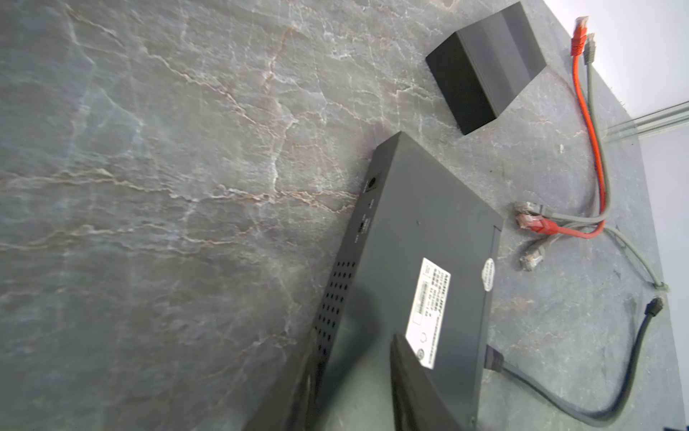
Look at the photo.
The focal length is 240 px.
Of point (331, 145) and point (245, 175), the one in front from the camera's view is point (245, 175).
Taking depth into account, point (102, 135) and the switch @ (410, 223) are 13.2 centimeters apart.
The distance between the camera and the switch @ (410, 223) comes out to 12.5 centimeters.
